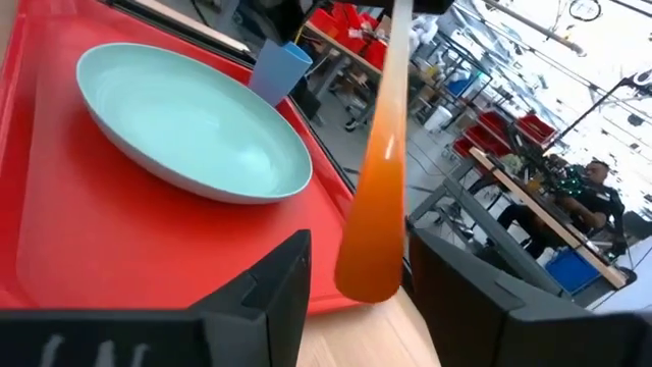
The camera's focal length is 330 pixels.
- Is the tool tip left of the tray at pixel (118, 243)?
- No
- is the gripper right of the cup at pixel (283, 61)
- Yes
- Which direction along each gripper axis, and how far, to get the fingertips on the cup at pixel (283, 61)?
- Left 7.5 centimeters, up 5.7 centimeters and forward 41.6 centimeters.
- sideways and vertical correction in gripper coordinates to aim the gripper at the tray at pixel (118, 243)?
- Left 15.0 centimeters and down 5.7 centimeters.
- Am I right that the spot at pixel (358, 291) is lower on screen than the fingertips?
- Yes.
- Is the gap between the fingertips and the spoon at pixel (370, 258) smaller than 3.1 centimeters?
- Yes
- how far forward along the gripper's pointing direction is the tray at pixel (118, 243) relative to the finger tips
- Roughly 9.4 centimeters.
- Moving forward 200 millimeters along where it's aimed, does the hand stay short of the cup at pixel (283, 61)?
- Yes
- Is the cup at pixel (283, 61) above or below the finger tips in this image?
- Above.
